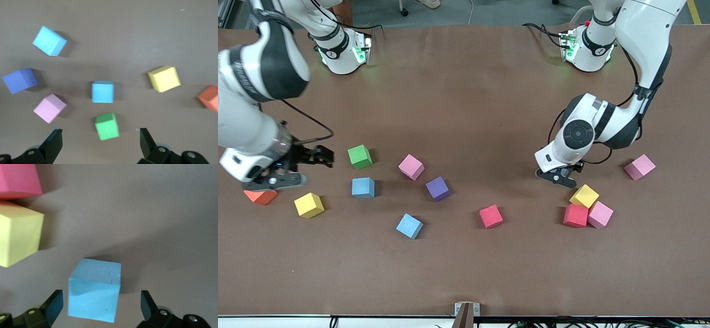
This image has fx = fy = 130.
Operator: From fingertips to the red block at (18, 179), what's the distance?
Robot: Approximately 16.2 cm
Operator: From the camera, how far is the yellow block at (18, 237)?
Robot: Approximately 15.6 cm
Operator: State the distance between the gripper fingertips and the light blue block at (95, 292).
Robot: Approximately 1.6 cm
